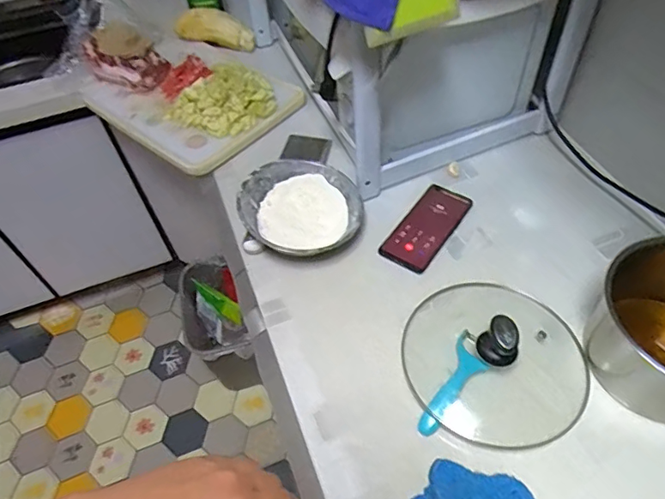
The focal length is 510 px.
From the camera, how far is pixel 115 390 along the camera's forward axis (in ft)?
4.755

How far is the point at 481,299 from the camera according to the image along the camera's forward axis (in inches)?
27.26

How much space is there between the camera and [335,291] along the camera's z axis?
0.725 metres

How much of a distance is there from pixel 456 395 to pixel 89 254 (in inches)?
48.98

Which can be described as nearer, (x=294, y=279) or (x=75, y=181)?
(x=294, y=279)

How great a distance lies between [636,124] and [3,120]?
1.167 m

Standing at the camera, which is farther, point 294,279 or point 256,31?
point 256,31

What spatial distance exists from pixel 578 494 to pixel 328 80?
621mm

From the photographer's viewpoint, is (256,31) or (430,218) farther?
(256,31)

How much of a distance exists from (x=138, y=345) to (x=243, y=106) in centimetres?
89.6

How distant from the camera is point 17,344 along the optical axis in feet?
4.858

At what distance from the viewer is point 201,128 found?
935 millimetres

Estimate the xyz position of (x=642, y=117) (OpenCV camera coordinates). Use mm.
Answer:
(496, -212, 813)

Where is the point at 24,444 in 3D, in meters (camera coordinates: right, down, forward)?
(-0.847, 0.537, 1.393)

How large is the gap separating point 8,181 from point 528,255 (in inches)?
44.72

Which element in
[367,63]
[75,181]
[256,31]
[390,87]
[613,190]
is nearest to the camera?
[367,63]

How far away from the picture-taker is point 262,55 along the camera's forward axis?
1.149 m

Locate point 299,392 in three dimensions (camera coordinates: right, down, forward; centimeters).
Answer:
(-4.1, 17.8, 63.0)

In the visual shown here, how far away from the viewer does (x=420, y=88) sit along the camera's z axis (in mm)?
769

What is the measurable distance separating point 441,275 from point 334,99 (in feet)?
1.065

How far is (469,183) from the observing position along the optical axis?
0.835 m

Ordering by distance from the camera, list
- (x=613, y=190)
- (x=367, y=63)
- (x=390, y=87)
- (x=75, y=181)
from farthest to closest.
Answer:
(x=75, y=181) → (x=613, y=190) → (x=390, y=87) → (x=367, y=63)

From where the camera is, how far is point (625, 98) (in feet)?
2.646
